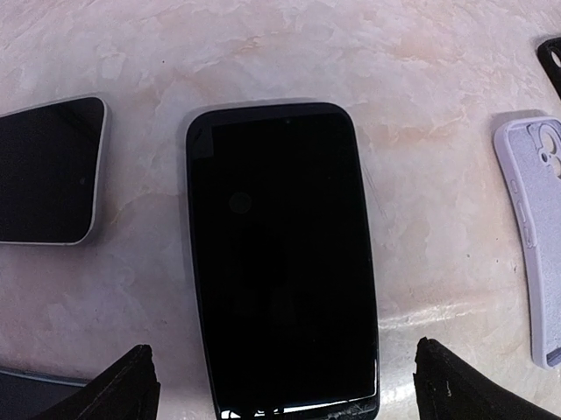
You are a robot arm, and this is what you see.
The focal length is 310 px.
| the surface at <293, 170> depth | 126 mm |
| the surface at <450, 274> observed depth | 132 mm |
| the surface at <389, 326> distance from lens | 127 mm |
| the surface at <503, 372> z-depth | 126 mm |
